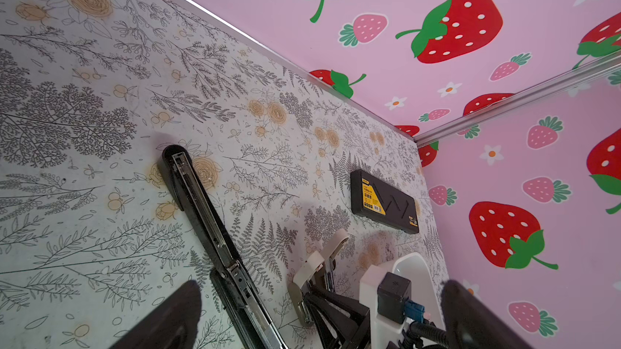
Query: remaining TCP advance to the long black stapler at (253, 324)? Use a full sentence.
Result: Looking down the gripper's axis, the fingertips are behind the long black stapler at (253, 324) by 10.6 cm.
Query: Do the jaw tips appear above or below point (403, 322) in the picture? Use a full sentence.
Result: In the picture, the jaw tips are above point (403, 322).
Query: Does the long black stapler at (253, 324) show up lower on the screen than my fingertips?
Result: Yes.
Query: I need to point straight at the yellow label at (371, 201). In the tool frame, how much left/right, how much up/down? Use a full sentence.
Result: To line the gripper up with the yellow label at (371, 201) in its own frame, it should move 10.6 cm to the right and 23.2 cm down.
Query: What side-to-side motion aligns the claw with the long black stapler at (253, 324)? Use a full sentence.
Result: The off-center distance of the long black stapler at (253, 324) from the gripper centerline is 7.6 cm to the left.
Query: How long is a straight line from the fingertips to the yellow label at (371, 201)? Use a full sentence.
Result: The distance separating the yellow label at (371, 201) from the fingertips is 43.9 cm.
